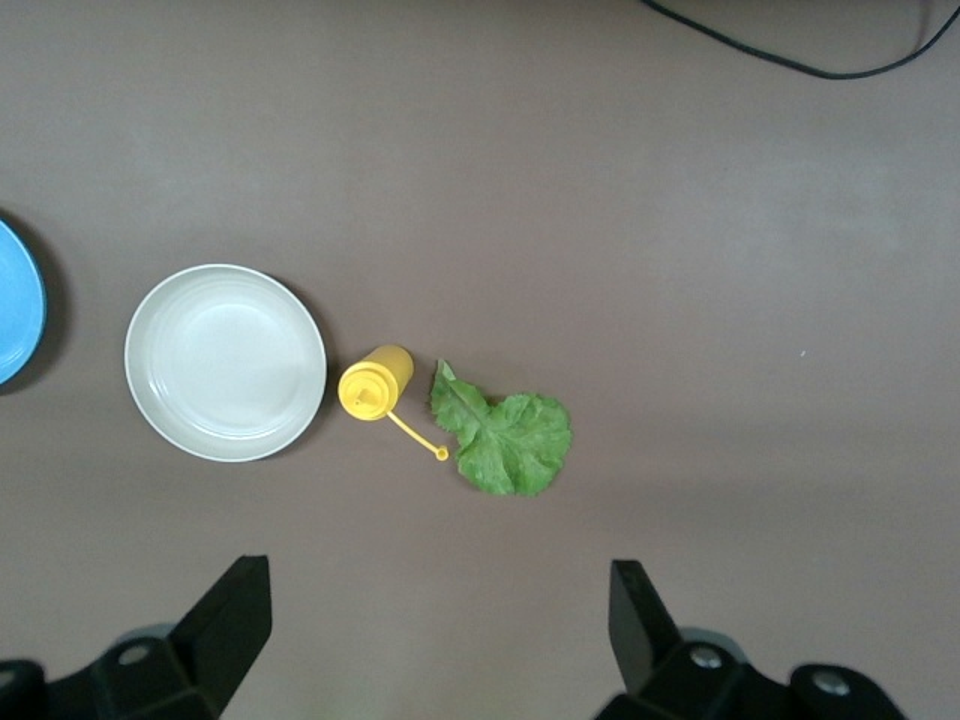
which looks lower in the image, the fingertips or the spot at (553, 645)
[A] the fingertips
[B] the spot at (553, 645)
[B]
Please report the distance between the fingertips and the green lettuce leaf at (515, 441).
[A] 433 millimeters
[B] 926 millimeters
[A]
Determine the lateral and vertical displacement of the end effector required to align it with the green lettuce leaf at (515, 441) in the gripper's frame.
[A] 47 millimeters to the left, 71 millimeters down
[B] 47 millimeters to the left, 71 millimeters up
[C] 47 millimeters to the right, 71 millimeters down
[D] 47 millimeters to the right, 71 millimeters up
[C]
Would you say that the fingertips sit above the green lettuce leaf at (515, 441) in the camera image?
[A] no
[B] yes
[A]
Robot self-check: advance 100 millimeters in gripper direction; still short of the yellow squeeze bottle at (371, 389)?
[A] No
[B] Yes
[B]
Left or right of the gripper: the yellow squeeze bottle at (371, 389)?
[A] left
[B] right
[A]
